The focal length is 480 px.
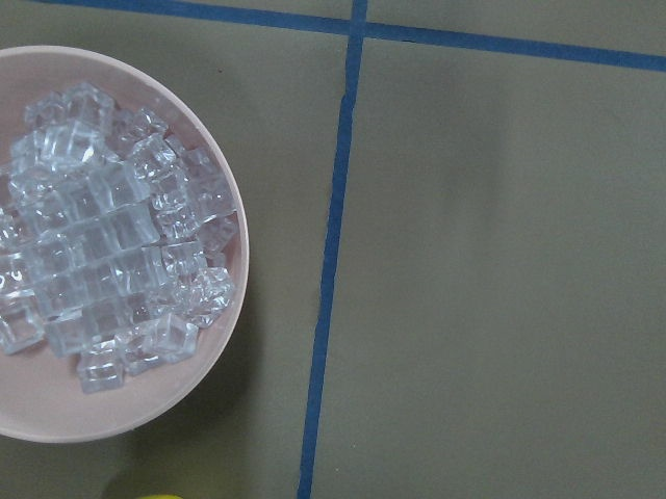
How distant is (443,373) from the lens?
13.68 inches

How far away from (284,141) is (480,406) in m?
0.24

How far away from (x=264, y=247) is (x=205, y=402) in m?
0.12

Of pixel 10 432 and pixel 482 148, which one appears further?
pixel 482 148

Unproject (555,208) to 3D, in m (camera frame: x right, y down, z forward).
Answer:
(0.154, -0.028, 0.337)

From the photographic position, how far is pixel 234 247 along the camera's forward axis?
291mm

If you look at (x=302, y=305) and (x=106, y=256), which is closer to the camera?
(x=106, y=256)

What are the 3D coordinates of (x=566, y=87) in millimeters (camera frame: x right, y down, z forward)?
(159, -110, 329)

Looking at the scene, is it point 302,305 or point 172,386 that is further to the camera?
point 302,305

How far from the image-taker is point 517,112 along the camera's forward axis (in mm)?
331

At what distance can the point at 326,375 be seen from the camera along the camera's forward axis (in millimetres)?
348

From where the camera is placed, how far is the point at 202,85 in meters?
0.33

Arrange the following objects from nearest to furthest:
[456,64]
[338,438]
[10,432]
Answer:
[10,432]
[456,64]
[338,438]

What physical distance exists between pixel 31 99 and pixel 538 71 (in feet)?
1.05

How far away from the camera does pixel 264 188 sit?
13.20 inches

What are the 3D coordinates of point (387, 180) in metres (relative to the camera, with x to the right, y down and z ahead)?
(0.037, -0.047, 0.335)

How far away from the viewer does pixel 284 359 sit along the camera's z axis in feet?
1.14

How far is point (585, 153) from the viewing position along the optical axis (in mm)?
333

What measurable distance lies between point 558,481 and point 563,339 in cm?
10.8

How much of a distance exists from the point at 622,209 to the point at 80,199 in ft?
1.16

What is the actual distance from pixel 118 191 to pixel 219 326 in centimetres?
9.7

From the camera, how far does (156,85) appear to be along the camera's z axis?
237 millimetres

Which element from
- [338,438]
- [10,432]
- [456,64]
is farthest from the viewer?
[338,438]
